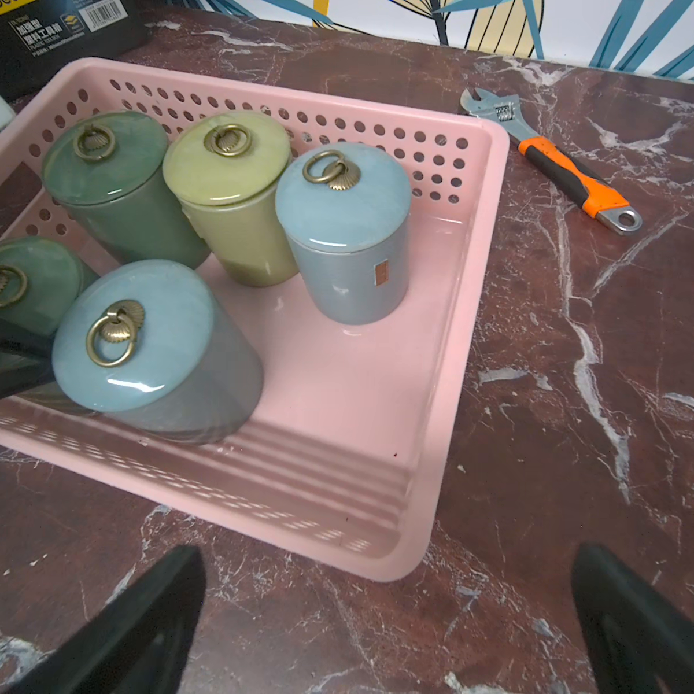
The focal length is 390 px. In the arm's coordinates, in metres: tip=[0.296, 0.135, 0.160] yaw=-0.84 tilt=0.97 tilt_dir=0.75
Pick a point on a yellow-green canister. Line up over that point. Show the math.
Yellow-green canister: pixel (227, 160)
Spot straight below the gripper: (390, 567)
Error right in the image ≈ -0.098 m
Error up in the image ≈ 0.195 m
Image right, in the arm's axes = (cos(yaw), sin(yaw)) = (cos(-0.84), sin(-0.84)) = (0.667, -0.745)
Image up, in the arm's axes = (-sin(yaw), cos(yaw)) = (0.745, 0.667)
Move = error right × image right + error up × image up = -0.098 × (0.667, -0.745) + 0.195 × (0.745, 0.667) = (0.080, 0.203) m
Target = tip + move = (0.296, 0.135) + (0.080, 0.203) = (0.376, 0.338) m
Distance to move = √(0.080² + 0.203²) = 0.218 m
Lined up already (within 0.02 m)? 0.218 ≥ 0.02, so no
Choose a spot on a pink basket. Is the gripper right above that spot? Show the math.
Pink basket: pixel (323, 480)
Spot straight below the gripper: (390, 567)
Error right in the image ≈ -0.043 m
Error up in the image ≈ 0.044 m
Image right, in the arm's axes = (cos(yaw), sin(yaw)) = (cos(-0.84), sin(-0.84)) = (0.667, -0.745)
Image up, in the arm's axes = (-sin(yaw), cos(yaw)) = (0.745, 0.667)
Move = error right × image right + error up × image up = -0.043 × (0.667, -0.745) + 0.044 × (0.745, 0.667) = (0.004, 0.061) m
Target = tip + move = (0.296, 0.135) + (0.004, 0.061) = (0.300, 0.196) m
Distance to move = √(0.004² + 0.061²) = 0.061 m
Lined up (within 0.02 m)? 0.061 ≥ 0.02, so no
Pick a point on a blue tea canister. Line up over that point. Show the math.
Blue tea canister: pixel (154, 357)
Spot straight below the gripper: (390, 567)
Error right in the image ≈ -0.113 m
Error up in the image ≈ 0.080 m
Image right, in the arm's axes = (cos(yaw), sin(yaw)) = (cos(-0.84), sin(-0.84)) = (0.667, -0.745)
Image up, in the arm's axes = (-sin(yaw), cos(yaw)) = (0.745, 0.667)
Move = error right × image right + error up × image up = -0.113 × (0.667, -0.745) + 0.080 × (0.745, 0.667) = (-0.016, 0.138) m
Target = tip + move = (0.296, 0.135) + (-0.016, 0.138) = (0.280, 0.273) m
Distance to move = √((-0.016)² + 0.138²) = 0.139 m
Lined up already (within 0.02 m)? 0.139 ≥ 0.02, so no
